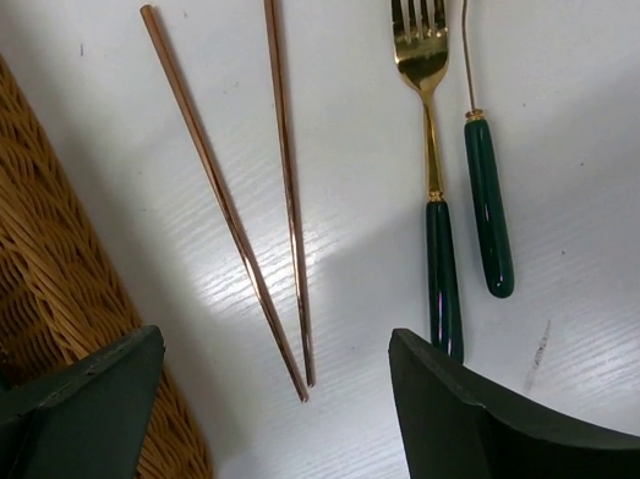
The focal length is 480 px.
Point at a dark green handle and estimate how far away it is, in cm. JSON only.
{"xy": [486, 194], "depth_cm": 21.6}
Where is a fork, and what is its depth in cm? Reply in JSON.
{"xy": [421, 43], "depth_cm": 22.2}
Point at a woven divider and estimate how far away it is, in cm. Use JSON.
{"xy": [34, 287], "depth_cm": 22.6}
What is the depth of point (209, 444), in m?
0.282
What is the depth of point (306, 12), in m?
0.236
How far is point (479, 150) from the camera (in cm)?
21.4
